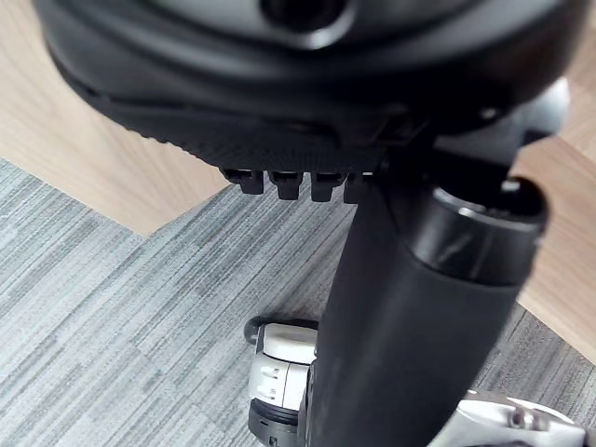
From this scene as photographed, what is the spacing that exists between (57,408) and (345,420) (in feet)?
2.46

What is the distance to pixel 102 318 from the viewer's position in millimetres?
578

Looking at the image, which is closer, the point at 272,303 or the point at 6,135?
the point at 6,135

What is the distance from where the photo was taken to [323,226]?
64.9 centimetres

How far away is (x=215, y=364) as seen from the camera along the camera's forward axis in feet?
1.87

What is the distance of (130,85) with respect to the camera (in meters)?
0.04

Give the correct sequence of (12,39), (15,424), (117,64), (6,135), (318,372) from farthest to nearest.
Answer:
(15,424), (6,135), (12,39), (318,372), (117,64)

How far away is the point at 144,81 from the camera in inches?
1.62

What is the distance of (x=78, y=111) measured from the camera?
0.28 m

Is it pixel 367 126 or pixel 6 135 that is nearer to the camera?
pixel 367 126

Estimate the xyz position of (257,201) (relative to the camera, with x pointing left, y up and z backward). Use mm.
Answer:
(125, 86, -654)

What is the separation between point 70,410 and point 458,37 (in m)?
0.79

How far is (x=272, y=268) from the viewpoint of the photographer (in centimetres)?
62.1

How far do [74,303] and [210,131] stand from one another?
73.4 centimetres

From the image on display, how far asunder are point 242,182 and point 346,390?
87 mm

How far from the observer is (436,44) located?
37 millimetres

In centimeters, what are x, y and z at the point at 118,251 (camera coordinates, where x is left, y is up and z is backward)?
(42.2, -3.0, -61.1)

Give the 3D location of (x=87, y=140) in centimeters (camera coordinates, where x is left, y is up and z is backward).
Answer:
(25.5, 11.2, -31.5)

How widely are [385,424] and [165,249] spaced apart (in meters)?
0.65

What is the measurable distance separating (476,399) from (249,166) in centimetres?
19.8

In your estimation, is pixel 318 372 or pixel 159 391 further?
pixel 159 391

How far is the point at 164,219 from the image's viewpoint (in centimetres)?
55.5

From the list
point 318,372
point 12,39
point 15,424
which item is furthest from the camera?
point 15,424
